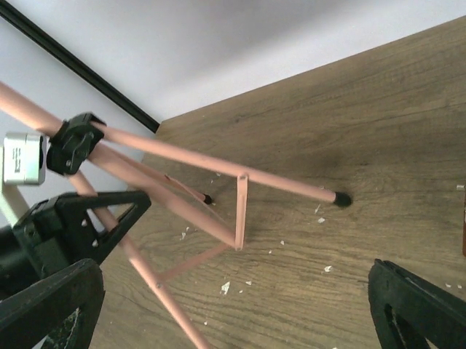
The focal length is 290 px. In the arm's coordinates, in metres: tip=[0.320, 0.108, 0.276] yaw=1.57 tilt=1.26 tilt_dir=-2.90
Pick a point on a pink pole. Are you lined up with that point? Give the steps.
Pink pole: at (154, 147)
Going straight down, the gripper lands: below the picture
Error right in the picture ≈ -0.120 m
Error up in the picture ≈ 0.168 m
Picture right, in the arm's axes = (cos(yaw), sin(yaw)) = (cos(1.57), sin(1.57)) = (0.001, 1.000)
Picture up, in the arm's axes = (-sin(yaw), cos(yaw)) = (-1.000, 0.001)
Move = error right × picture right + error up × picture up = -0.120 × (0.001, 1.000) + 0.168 × (-1.000, 0.001) = (-0.168, -0.120) m
Target = tip + move = (0.320, 0.108) + (-0.168, -0.120) = (0.152, -0.012) m
Length of the move = √((-0.168)² + (-0.120)²) = 0.206 m
Lined up (within 0.02 m)? 0.206 ≥ 0.02, so no
